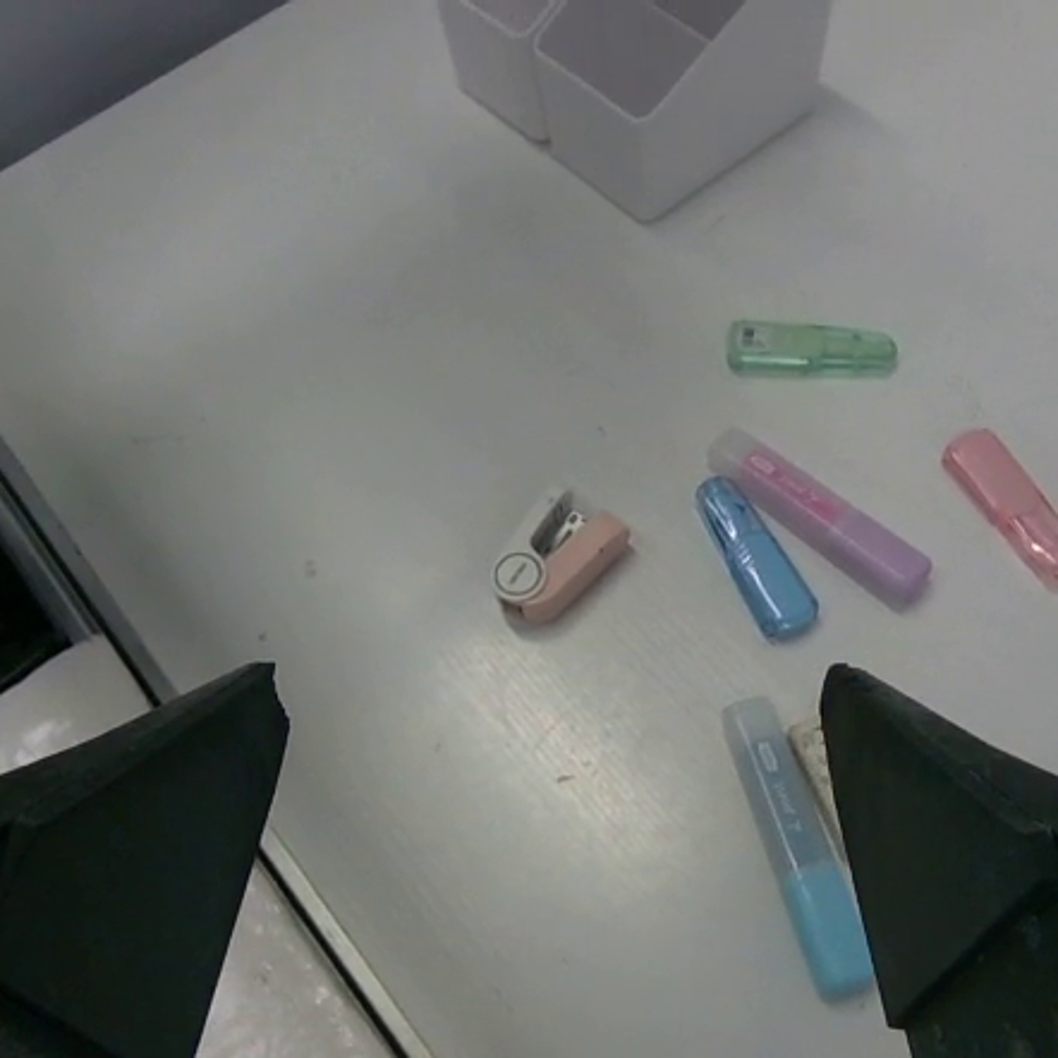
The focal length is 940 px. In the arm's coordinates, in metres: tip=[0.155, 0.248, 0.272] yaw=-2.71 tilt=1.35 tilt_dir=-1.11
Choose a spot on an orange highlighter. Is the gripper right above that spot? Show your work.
Orange highlighter: at (977, 455)
Spot straight below the gripper: (645, 910)
Error right in the picture ≈ 0.162 m
Error up in the picture ≈ 0.201 m
Picture right, in the arm's axes = (cos(yaw), sin(yaw)) = (cos(-2.71), sin(-2.71)) = (-0.908, -0.418)
Picture up, in the arm's axes = (-sin(yaw), cos(yaw)) = (0.418, -0.908)
Move = error right × picture right + error up × picture up = 0.162 × (-0.908, -0.418) + 0.201 × (0.418, -0.908) = (-0.063, -0.250) m
Goal = tip + move = (0.155, 0.248) + (-0.063, -0.250) = (0.092, -0.002) m
Length of the move = √((-0.063)² + (-0.250)²) = 0.258 m
Lined up (within 0.02 m)? 0.258 ≥ 0.02, so no
